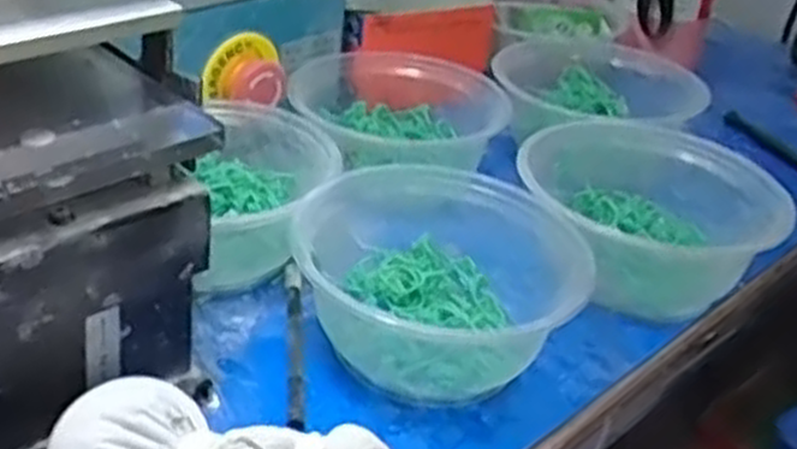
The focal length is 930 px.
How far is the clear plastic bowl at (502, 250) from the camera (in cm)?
44.9
